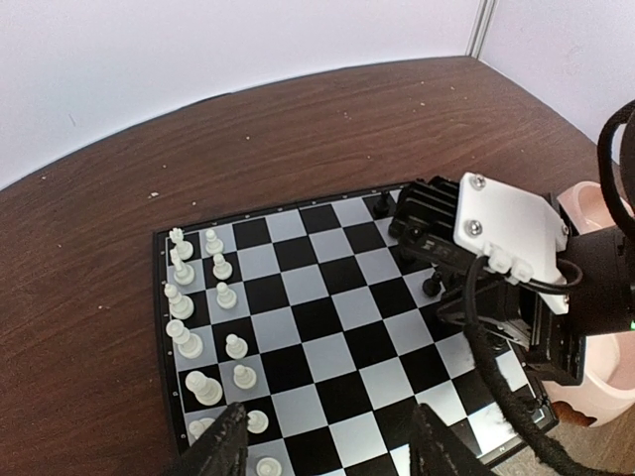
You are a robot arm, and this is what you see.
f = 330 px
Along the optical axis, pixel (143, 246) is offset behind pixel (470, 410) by 86 mm.
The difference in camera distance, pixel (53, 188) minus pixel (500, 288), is 174 mm.
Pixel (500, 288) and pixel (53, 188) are 503 mm apart.
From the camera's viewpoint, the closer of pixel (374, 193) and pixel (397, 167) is pixel (374, 193).
